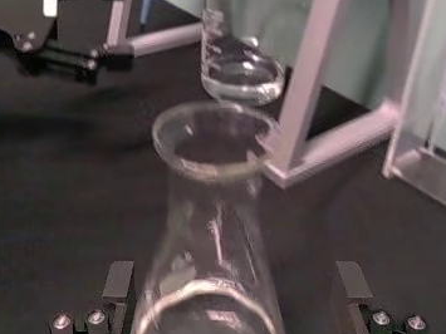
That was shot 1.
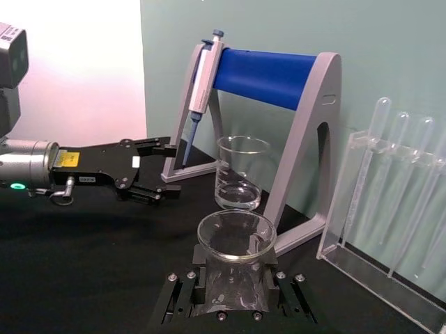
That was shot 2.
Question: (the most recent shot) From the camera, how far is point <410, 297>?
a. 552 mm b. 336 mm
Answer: b

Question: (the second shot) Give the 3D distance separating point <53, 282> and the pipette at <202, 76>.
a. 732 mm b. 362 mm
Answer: b

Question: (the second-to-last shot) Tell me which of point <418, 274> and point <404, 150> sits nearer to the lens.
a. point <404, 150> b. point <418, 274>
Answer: b

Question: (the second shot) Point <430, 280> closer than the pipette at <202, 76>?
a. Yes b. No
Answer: a

